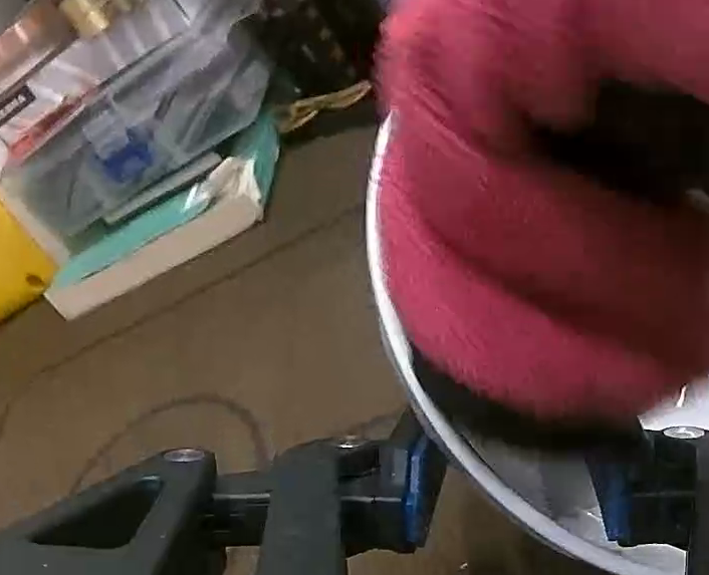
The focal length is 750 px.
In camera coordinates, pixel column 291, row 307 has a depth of 11.7 in.
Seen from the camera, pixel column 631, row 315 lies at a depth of 3.4 in.
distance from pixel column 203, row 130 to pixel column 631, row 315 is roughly 12.7 in
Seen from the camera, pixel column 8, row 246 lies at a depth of 16.7 in.
